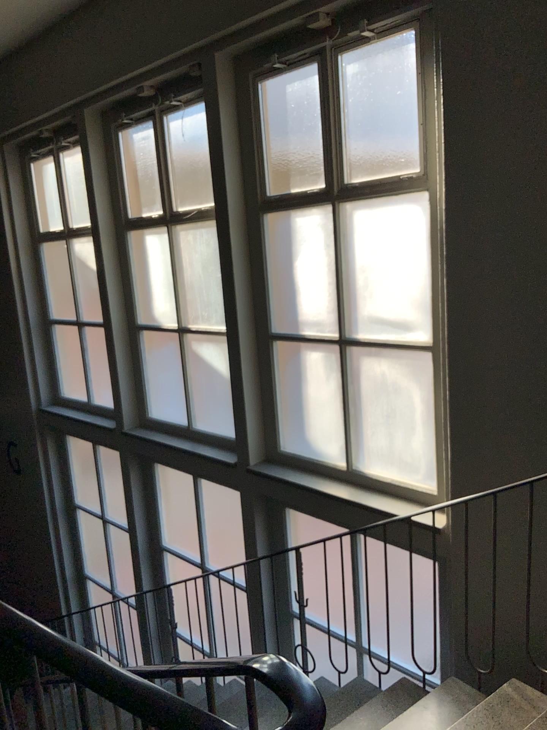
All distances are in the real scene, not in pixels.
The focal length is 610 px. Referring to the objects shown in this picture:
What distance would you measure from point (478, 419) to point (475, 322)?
18.2 inches

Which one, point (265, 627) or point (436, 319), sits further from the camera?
point (265, 627)

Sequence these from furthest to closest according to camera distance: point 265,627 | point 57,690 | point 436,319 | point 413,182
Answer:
point 265,627, point 413,182, point 436,319, point 57,690

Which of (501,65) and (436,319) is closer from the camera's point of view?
(501,65)

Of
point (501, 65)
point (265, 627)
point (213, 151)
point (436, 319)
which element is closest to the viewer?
point (501, 65)

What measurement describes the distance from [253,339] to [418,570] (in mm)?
1818

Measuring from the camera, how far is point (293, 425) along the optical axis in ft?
13.9

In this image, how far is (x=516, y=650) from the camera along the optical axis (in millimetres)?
2914

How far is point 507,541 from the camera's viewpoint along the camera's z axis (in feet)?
9.45

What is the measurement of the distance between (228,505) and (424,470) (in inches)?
70.0

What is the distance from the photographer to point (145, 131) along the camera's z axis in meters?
4.72

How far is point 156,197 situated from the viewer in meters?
4.73

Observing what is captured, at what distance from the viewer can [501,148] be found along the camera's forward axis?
2576 millimetres

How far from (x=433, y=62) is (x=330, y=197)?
887mm

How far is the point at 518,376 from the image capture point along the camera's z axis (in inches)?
106

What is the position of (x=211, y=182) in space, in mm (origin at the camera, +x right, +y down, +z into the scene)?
(-430, -1215, 4121)

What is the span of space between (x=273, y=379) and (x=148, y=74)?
90.7 inches

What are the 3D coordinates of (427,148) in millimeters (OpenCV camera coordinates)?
(756, -1060, 3023)

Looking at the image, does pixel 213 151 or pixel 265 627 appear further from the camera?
pixel 265 627

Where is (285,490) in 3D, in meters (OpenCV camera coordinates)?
(0.07, 0.85, 4.08)

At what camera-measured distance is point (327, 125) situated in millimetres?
3465

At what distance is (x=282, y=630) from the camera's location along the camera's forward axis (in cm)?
434

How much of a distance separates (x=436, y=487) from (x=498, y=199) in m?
1.46
